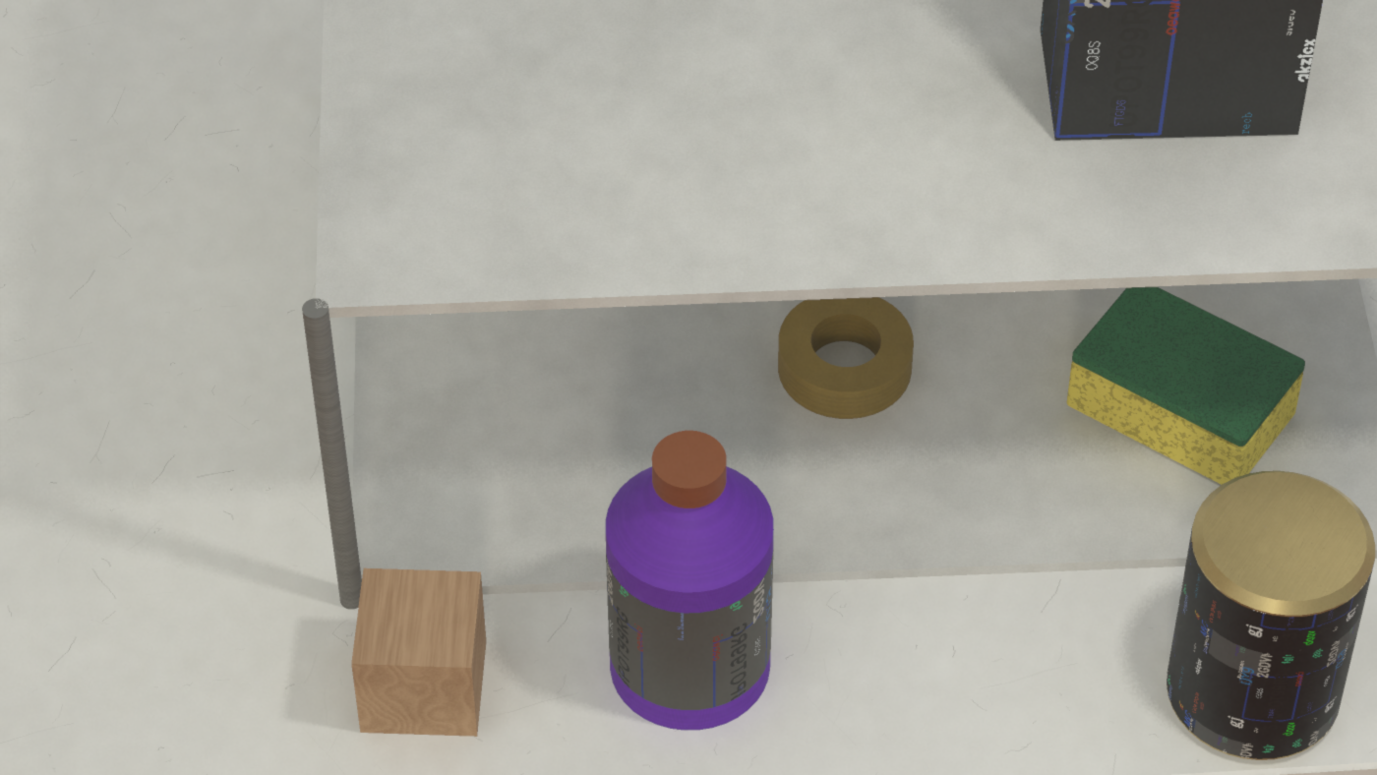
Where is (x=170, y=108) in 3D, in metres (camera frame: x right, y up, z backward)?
(-0.255, 0.137, -1.738)

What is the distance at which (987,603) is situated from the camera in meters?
1.540

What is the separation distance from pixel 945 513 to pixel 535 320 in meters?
0.218

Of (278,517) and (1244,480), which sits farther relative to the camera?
(278,517)

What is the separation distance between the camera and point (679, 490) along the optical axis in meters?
1.405

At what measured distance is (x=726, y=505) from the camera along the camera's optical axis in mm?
1423

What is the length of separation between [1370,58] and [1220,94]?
0.289 ft

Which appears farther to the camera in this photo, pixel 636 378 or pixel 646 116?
pixel 636 378

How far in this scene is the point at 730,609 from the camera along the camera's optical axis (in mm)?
1439

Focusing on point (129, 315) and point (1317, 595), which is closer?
point (1317, 595)

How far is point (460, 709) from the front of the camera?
1481 mm

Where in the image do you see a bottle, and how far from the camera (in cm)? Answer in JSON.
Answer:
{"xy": [689, 587], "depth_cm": 142.3}

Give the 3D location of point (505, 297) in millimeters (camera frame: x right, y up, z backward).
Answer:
(-73, 36, -1399)

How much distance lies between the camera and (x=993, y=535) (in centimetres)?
155.7

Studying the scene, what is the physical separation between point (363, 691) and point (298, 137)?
35.8 centimetres

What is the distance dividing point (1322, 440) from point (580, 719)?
363 millimetres

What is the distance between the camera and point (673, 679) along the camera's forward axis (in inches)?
57.87

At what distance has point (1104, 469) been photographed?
158.1 cm
